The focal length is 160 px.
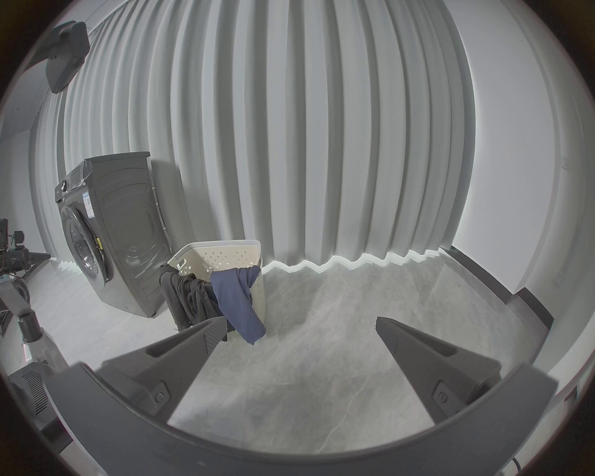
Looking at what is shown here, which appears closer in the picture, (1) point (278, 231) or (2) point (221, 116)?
(2) point (221, 116)

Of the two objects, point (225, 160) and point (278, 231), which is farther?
point (278, 231)

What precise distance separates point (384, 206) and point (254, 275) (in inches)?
35.82

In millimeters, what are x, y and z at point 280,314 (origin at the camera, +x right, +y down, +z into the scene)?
(-83, 376, 746)

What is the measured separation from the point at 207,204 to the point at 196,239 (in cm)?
24.3

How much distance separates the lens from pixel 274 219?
1005 millimetres

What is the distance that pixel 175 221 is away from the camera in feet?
3.05

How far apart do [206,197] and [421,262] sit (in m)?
1.64

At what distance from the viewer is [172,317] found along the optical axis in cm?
67.2

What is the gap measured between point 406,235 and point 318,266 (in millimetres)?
690

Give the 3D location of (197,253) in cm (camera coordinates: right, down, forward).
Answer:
(-48.1, 7.4, 70.2)

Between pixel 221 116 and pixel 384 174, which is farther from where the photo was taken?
pixel 384 174

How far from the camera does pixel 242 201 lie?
36.86 inches

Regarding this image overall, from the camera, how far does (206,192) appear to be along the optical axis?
91.8 cm

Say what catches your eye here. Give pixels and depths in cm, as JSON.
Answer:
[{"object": "basket", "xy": [216, 257], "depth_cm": 72.2}]

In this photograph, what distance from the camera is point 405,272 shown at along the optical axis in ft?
3.27

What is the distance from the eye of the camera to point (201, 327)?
0.265ft

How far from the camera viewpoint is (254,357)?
0.54 m
